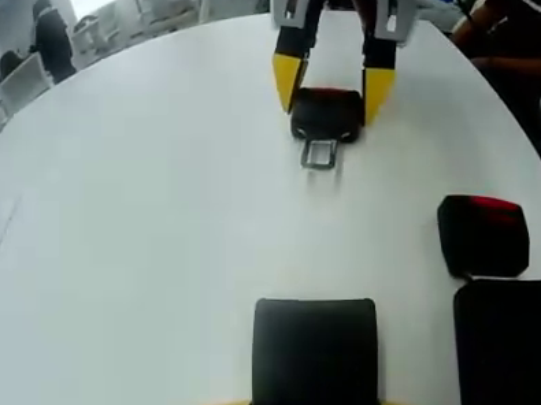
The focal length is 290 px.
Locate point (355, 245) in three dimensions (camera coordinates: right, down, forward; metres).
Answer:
(0.046, 0.023, 0.153)

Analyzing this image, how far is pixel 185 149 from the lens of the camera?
22.5 cm

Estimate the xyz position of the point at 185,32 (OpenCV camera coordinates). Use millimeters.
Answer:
(-174, -342, 485)

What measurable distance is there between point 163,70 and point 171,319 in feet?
1.117

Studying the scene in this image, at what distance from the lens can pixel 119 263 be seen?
0.551 ft

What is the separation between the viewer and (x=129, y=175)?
0.719 ft

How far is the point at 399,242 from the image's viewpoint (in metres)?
0.150

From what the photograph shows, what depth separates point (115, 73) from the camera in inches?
16.30

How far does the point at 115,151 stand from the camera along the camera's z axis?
0.811ft

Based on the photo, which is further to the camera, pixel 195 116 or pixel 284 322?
pixel 195 116

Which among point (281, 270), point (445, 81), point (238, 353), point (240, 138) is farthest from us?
point (445, 81)

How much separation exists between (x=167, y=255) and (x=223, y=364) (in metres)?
0.074

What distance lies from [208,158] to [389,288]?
15.4cm

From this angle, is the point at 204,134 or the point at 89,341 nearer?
the point at 89,341

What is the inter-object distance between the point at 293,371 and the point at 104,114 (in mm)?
355

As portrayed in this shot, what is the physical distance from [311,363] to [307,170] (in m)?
0.129

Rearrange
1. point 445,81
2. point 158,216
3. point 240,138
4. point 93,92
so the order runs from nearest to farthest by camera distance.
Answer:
point 158,216, point 240,138, point 445,81, point 93,92

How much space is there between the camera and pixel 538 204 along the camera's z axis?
15.4cm

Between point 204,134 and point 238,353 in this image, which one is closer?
point 238,353

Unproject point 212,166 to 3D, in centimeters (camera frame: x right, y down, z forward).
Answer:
(-4.2, -2.7, 20.7)

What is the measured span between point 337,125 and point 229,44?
0.901 feet

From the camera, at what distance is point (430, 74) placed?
0.275m

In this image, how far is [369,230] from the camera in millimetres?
157
